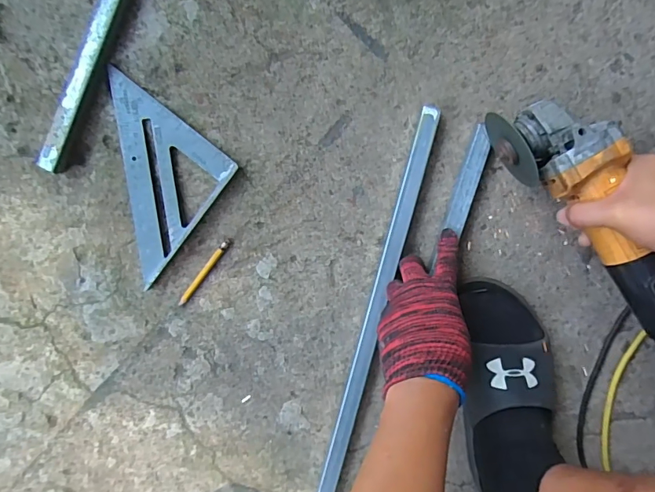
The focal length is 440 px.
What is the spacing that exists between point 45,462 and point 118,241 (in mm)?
296

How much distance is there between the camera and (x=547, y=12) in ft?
1.562

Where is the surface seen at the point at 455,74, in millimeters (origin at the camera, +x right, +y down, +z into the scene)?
(140, -189, 485)

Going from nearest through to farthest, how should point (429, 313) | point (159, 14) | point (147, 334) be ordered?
point (429, 313) → point (159, 14) → point (147, 334)

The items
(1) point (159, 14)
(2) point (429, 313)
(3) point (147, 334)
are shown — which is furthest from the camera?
(3) point (147, 334)

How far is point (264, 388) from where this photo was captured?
54.2 cm

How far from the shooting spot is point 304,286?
0.522m

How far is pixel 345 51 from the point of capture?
482 mm

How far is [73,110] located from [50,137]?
39 mm

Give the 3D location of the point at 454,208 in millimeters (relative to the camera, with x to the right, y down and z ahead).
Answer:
(140, -41, 488)

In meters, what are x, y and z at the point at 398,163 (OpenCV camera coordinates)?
(0.081, -0.094, 0.500)

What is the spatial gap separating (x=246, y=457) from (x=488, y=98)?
0.516 metres

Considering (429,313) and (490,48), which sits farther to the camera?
(490,48)

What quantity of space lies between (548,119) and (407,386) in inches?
10.81

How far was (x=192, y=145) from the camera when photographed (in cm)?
48.9

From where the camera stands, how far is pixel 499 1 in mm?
475

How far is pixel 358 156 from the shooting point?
1.639 ft

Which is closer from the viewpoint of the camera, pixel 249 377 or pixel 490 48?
pixel 490 48

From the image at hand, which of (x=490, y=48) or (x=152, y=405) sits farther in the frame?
(x=152, y=405)

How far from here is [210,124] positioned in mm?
494

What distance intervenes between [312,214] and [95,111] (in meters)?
0.266

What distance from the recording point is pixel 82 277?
20.45 inches

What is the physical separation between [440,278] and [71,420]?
1.570ft
